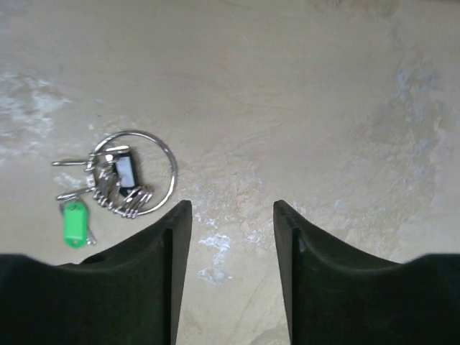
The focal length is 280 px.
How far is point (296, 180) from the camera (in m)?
0.293
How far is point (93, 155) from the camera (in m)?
0.270
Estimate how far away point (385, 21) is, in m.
0.270
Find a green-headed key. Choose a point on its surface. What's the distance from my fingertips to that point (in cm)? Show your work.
Where the fingertips would meet: at (232, 206), depth ≈ 15.0 cm
Green-headed key: at (75, 222), depth ≈ 27.7 cm
Forward = object depth - fingertip depth = 27.7 - 15.0 = 12.7 cm
Right of the fingertips ≈ -15.7 cm
Down from the fingertips ≈ 3.0 cm
Distance = sqrt(forward^2 + right^2 + down^2) = sqrt(12.7^2 + (-15.7)^2 + 3.0^2) = 20.4 cm
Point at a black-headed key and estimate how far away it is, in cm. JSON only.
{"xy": [124, 172], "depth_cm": 27.4}
